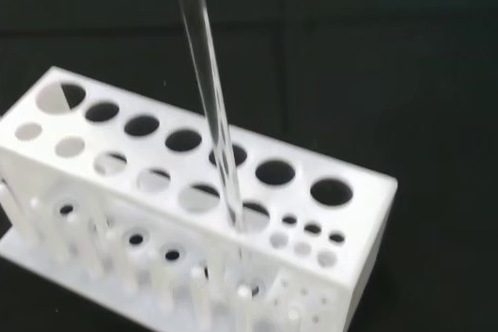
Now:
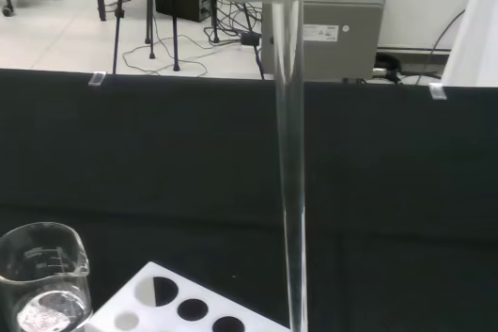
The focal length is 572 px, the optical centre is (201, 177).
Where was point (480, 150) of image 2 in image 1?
out of view
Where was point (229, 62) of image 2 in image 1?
out of view
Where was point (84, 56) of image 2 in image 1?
out of view
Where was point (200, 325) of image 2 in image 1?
[110, 127]
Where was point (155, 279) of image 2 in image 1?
[64, 88]
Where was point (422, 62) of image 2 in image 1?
out of view
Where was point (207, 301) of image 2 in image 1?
[117, 102]
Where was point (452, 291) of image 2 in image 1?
[397, 67]
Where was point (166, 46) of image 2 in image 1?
out of view
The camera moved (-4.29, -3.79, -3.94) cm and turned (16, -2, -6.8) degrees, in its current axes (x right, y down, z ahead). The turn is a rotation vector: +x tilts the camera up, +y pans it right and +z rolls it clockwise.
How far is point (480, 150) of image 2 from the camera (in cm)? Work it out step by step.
Same point in image 1: out of view, so can't triangulate
Depth ≈ 69.8 cm
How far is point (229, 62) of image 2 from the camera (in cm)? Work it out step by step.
Same point in image 1: out of view, so can't triangulate
Depth ≈ 269.4 cm
